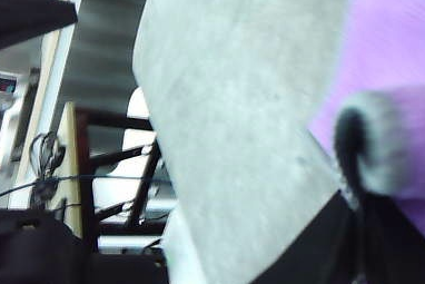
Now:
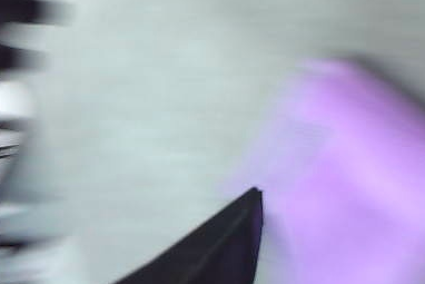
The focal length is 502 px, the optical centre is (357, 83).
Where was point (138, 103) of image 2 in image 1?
[240, 61]
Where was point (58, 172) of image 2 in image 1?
[183, 141]
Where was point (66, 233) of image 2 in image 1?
[191, 200]
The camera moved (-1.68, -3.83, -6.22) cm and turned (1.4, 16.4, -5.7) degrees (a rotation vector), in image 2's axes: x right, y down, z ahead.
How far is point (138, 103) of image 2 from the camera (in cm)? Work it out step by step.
Match in image 1: (240, 61)
Lens distortion: small
With the camera's turn undone = (240, 61) rotated by (-1.4, -16.4, 5.7) degrees = (76, 51)
Shift in x = 76 - 138 = -62 px
Pixels from centre = 76 - 357 = -281 px
Depth = (focal length * move right - pixels from centre * move ahead) / shift = (502 * (-1.68) - (-281) * (-6.22)) / (-62) = (-843.36 - 1747.82) / (-62) = -2591.18 / (-62) = 41.8 cm
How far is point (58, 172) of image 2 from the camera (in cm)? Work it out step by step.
Match in image 1: (183, 141)
Lens distortion: small
With the camera's turn undone = (183, 141) rotated by (-1.4, -16.4, 5.7) degrees = (-9, 136)
Shift in x = -9 - 58 = -67 px
Pixels from centre = -9 - 357 = -366 px
Depth = (focal length * move right - pixels from centre * move ahead) / shift = (502 * (-1.68) - (-366) * (-6.22)) / (-67) = (-843.36 - 2276.52) / (-67) = -3119.88 / (-67) = 46.6 cm
